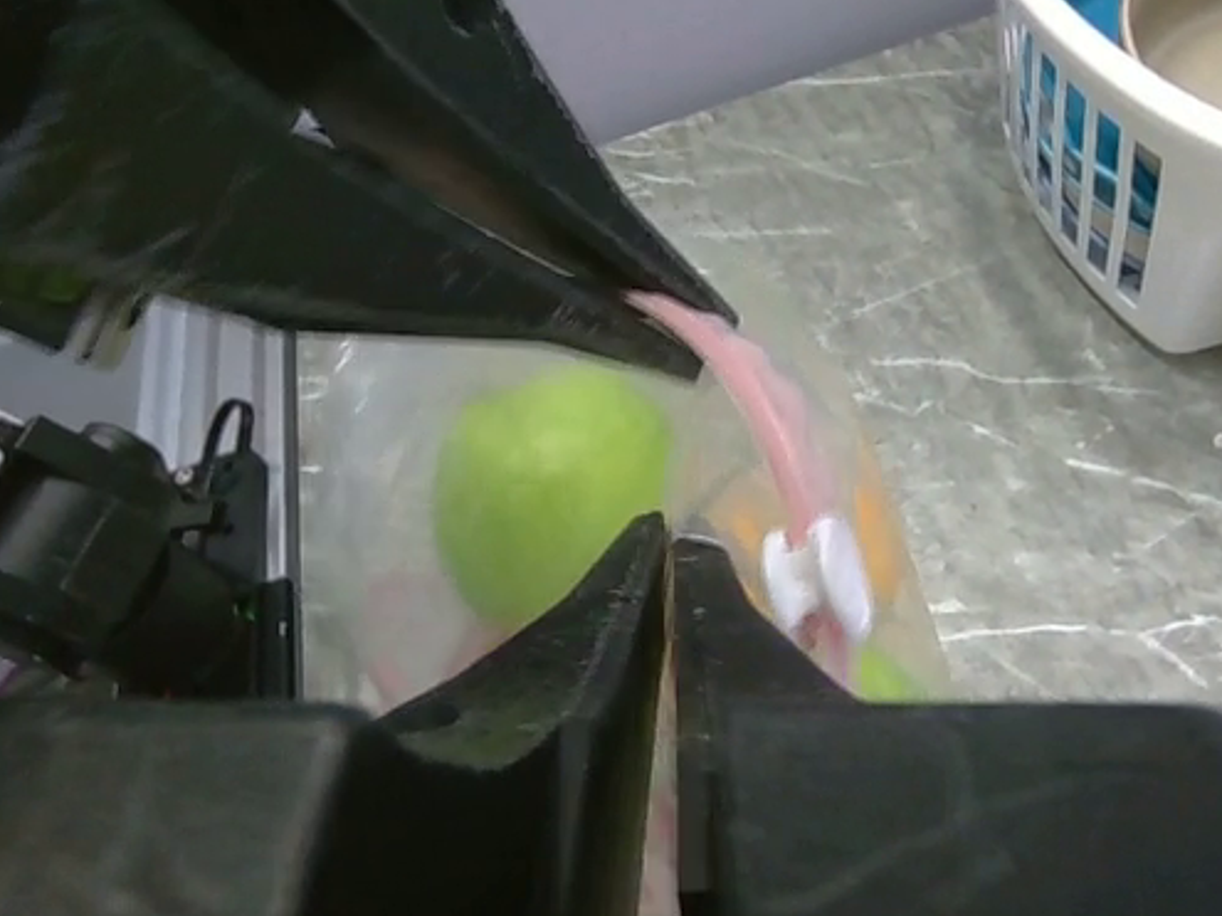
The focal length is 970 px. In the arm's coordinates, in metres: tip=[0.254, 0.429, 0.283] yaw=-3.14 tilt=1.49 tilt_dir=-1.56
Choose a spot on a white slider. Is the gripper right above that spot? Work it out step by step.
White slider: at (813, 571)
Going straight down, the gripper lands at: (825, 874)
Gap right in the image ≈ 0.024 m
Gap up in the image ≈ -0.017 m (measured in the arm's xy plane; from this camera angle, the point appears above the landing spot)
Image right, in the arm's axes = (cos(yaw), sin(yaw)) = (cos(-3.14), sin(-3.14)) = (-1.000, -0.002)
Image up, in the arm's axes = (-sin(yaw), cos(yaw)) = (0.002, -1.000)
Move = gap right * image right + gap up * image up = 0.024 * (-1.000, -0.002) + (-0.017) * (0.002, -1.000) = (-0.024, 0.017) m
Target = tip + move = (0.254, 0.429) + (-0.024, 0.017) = (0.230, 0.446) m
Length of the move = sqrt((-0.024)^2 + 0.017^2) = 0.029 m
Lined up (within 0.02 m)? 0.029 >= 0.02, so no
